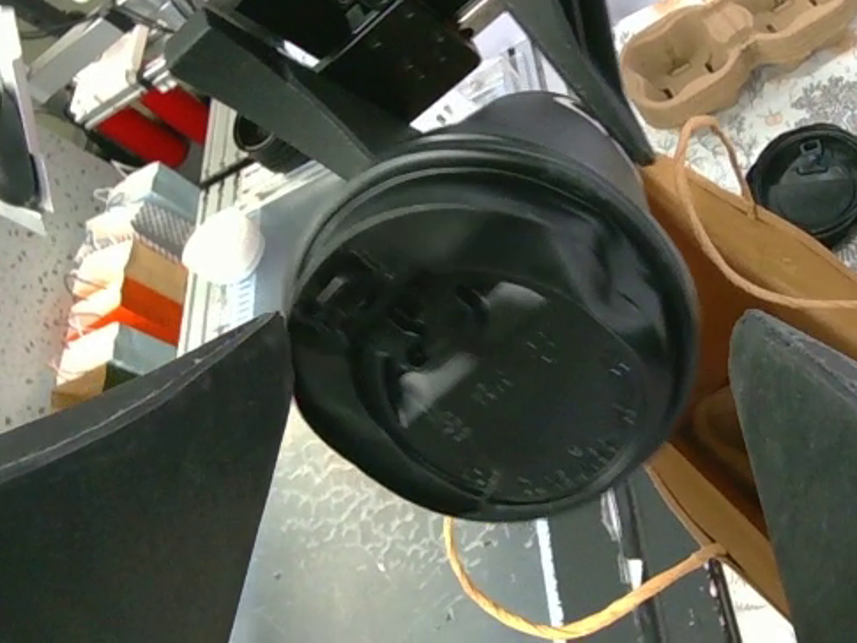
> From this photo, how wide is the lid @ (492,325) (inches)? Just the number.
3.2
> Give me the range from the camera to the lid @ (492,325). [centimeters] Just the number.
14.6
